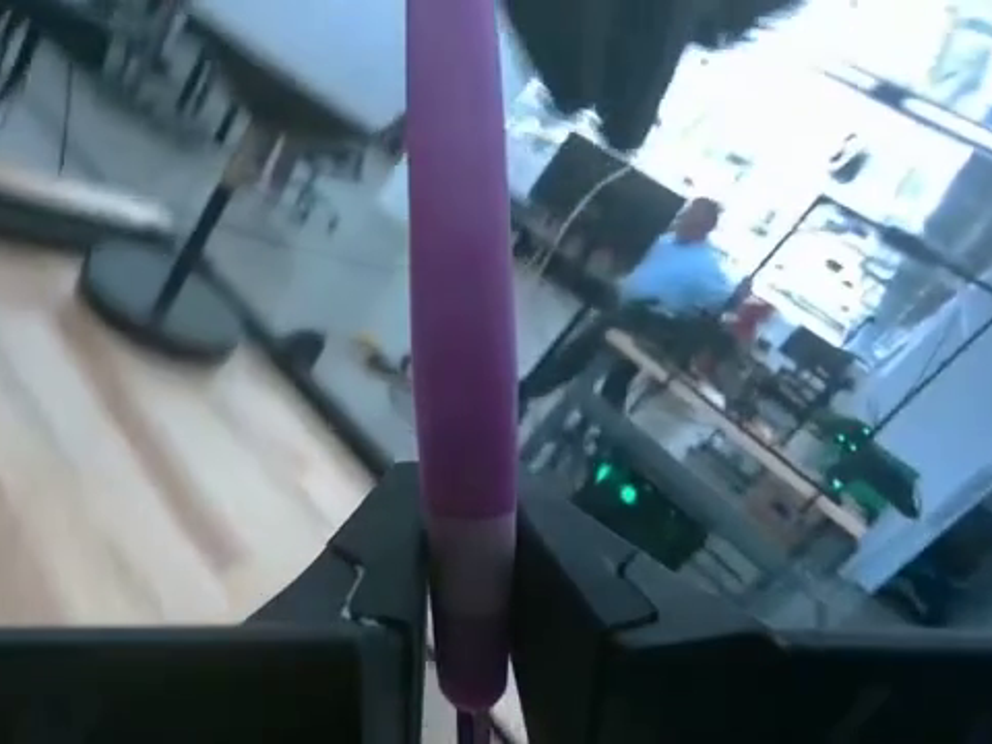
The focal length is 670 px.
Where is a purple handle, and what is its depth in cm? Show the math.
Position in the image: (461, 267)
Edges: (412, 356), (513, 353)
Span in pixels = √((513 − 412)² + (356 − 353)²) = 101 px
Physical span ≈ 1.1 cm
Distance = focal length × physical span ÷ span in pixels = 670 × 1.1 ÷ 101 = 7.3 cm
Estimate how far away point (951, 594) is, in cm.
316.0
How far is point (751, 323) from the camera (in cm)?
330.6
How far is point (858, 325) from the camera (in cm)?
319.7
